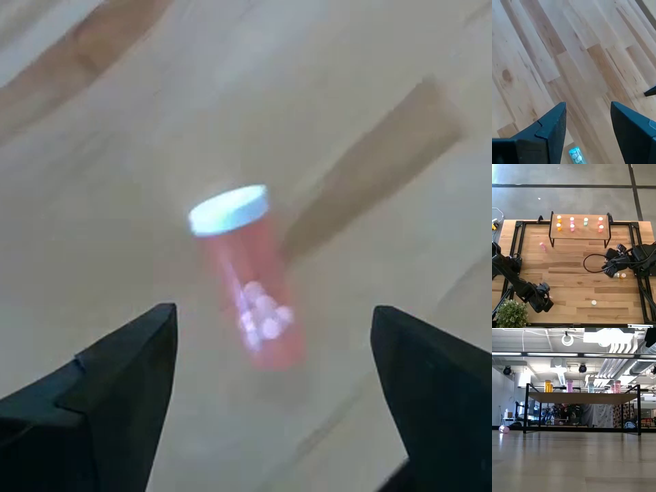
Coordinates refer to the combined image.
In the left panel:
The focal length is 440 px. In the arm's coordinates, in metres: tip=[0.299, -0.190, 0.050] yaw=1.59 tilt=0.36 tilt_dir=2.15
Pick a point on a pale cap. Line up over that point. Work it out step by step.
Pale cap: pixel (229, 211)
Spot straight below the gripper: (218, 272)
Offset right in the image ≈ 0.004 m
Offset up in the image ≈ 0.024 m
Image right, in the arm's axes = (cos(yaw), sin(yaw)) = (cos(1.59), sin(1.59)) = (-0.019, 1.000)
Image up, in the arm's axes = (-sin(yaw), cos(yaw)) = (-1.000, -0.019)
Move = offset right × image right + offset up × image up = 0.004 × (-0.019, 1.000) + 0.024 × (-1.000, -0.019) = (-0.024, 0.004) m
Goal = tip + move = (0.299, -0.190) + (-0.024, 0.004) = (0.275, -0.186) m
Length of the move = √((-0.024)² + 0.004²) = 0.024 m
Lined up before the move (within 0.02 m)? 0.024 ≥ 0.02, so no
